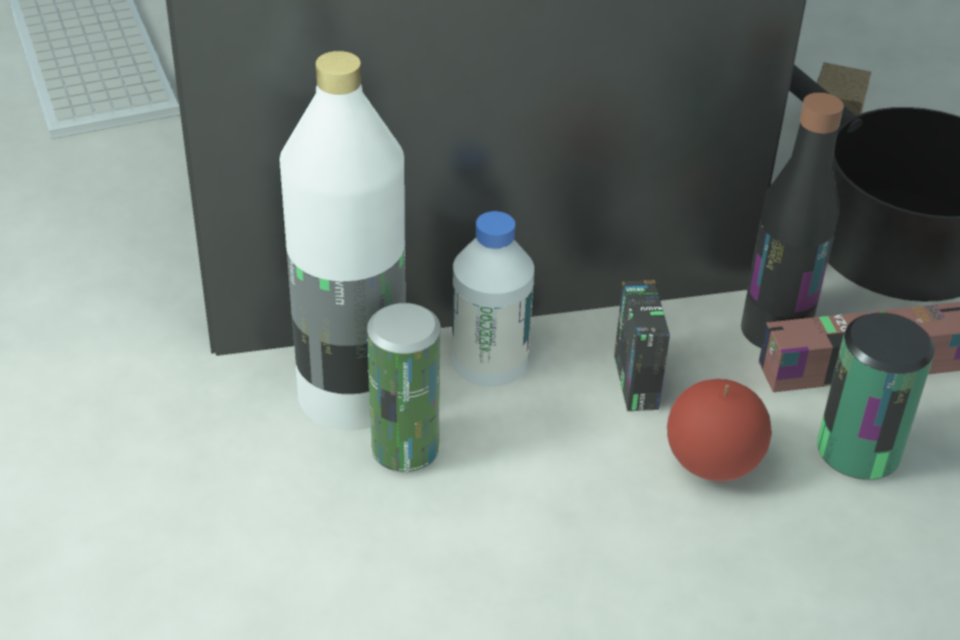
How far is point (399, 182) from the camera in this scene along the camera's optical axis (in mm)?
1052

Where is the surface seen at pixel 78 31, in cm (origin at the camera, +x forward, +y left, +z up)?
(158.6, 43.0, 30.9)

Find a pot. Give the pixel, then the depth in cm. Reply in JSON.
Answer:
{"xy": [900, 176], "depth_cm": 142.2}

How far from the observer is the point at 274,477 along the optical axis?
1.138 metres

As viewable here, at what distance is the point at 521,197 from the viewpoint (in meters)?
1.196

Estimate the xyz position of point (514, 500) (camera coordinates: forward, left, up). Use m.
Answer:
(1.127, -0.026, -0.137)

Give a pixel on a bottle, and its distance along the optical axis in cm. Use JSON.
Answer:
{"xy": [492, 305], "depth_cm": 116.0}

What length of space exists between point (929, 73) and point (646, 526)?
29.13 inches

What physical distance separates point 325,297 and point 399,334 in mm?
66

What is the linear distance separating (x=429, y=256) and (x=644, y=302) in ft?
0.593

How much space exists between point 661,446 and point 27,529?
19.18 inches

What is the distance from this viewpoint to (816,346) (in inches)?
47.17

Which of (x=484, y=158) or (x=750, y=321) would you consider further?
(x=750, y=321)

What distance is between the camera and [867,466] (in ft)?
3.731

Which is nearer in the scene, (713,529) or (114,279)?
(713,529)

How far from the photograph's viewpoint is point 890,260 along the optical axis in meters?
1.293

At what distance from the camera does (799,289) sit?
1.213m

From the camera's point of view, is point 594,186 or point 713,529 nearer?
point 713,529

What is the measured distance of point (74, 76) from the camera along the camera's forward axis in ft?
4.988
